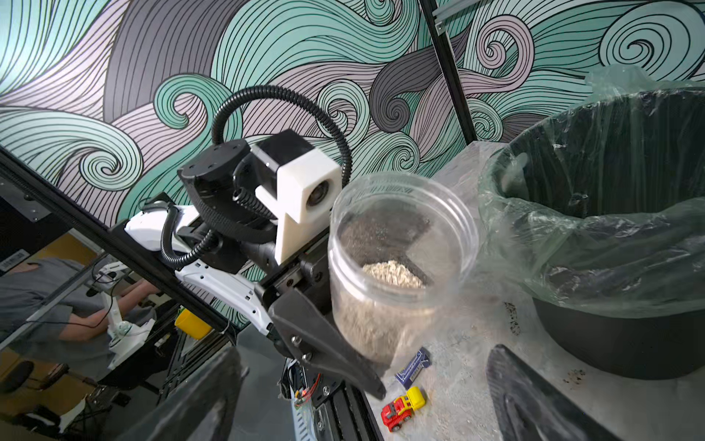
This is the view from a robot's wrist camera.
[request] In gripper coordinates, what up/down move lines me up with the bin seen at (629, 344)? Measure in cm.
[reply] down 14.2 cm
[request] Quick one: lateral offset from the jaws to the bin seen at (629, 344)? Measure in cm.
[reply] right 28.7 cm
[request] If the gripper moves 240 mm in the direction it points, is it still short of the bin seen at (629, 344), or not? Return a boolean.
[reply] false
